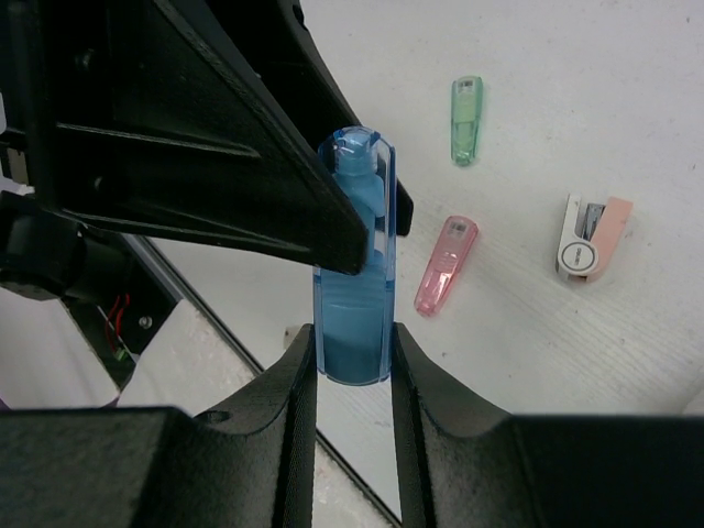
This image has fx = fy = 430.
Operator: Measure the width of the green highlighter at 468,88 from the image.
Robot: About 24 millimetres
